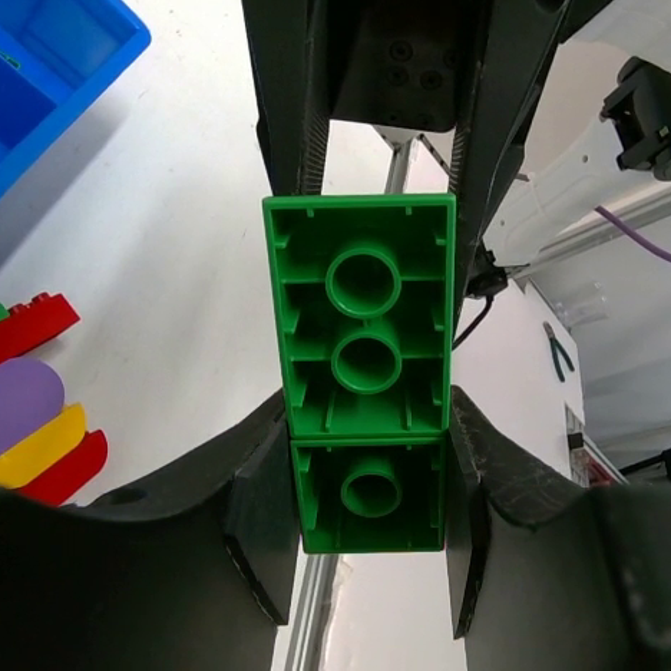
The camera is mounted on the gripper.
In standard pixel coordinates, does the red lego at <35, 323> have a smaller x-coordinate than the green lego at <363, 263>?
a: no
b: yes

b

If the green lego at <363, 263> were pushed straight toward the red lego at <35, 323>, which way would it move from the camera's view, left or right?
a: left
b: right

a

Using a heat-style depth colormap where near is light and far is dark, would the red lego at <35, 323> or the green lego at <363, 263> be the darker patch? Select the green lego at <363, 263> or the red lego at <35, 323>.
a: the green lego
b: the red lego

b

